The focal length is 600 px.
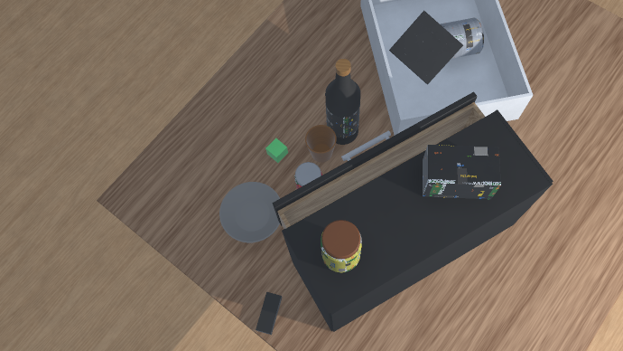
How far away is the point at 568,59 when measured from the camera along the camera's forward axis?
1.49 meters

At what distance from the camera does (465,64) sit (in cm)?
149.5

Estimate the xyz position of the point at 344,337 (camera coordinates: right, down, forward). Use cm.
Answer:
(7.0, 34.5, 127.9)

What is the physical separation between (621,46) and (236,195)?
1.02m

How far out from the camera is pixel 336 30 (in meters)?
1.55

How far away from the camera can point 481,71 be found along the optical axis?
4.874 ft

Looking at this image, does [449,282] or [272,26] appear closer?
[449,282]

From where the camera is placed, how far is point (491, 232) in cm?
123.8

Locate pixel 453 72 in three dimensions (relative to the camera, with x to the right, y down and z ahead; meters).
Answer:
(0.354, -0.255, 1.488)

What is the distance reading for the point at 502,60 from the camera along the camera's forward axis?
144.8 cm

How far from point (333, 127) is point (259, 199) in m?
0.24

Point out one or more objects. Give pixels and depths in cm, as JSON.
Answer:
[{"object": "block", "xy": [276, 150], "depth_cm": 140.0}, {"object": "plate", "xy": [249, 212], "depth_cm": 138.3}, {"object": "cup", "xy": [320, 142], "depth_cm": 143.0}, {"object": "jar", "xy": [340, 246], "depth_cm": 95.7}]

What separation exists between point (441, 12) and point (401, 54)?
234 mm

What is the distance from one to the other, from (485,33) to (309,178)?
63.0 centimetres

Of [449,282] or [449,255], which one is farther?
[449,282]

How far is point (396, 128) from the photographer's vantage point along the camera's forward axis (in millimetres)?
1389

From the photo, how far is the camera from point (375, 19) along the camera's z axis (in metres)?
1.42

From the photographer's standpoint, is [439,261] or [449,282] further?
[449,282]
